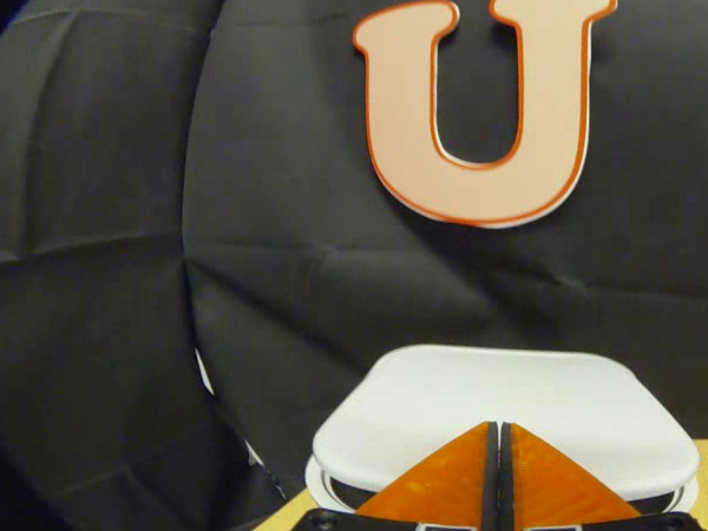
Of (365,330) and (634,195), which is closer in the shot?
(634,195)

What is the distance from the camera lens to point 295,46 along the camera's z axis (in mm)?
546

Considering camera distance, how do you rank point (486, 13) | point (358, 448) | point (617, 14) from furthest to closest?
point (486, 13), point (617, 14), point (358, 448)

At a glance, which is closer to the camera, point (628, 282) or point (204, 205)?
point (628, 282)

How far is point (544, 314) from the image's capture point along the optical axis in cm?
43.2

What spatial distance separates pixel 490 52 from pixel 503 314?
15.42 inches

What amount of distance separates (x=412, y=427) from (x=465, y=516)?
0.447ft

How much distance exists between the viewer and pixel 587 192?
35.0 centimetres

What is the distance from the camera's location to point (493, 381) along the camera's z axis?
262mm

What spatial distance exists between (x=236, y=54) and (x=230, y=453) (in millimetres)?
902

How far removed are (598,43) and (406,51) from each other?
0.841ft

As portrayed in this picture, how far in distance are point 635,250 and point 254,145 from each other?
0.593 metres

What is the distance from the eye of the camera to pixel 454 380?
0.894 ft

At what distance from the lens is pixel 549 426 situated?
18.9cm

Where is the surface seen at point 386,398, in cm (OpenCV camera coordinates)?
(1.7, 10.6, 25.5)

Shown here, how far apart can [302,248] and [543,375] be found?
44.0 centimetres

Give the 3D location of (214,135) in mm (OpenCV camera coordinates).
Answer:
(-272, -248, 616)

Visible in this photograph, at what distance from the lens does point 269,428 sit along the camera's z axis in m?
0.748

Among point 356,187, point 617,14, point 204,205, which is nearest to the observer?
point 617,14

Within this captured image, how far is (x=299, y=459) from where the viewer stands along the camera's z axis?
762 mm

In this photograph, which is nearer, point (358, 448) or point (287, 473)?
point (358, 448)

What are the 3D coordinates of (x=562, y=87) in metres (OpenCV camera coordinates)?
(0.209, -0.225, 0.322)

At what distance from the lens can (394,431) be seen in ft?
0.693
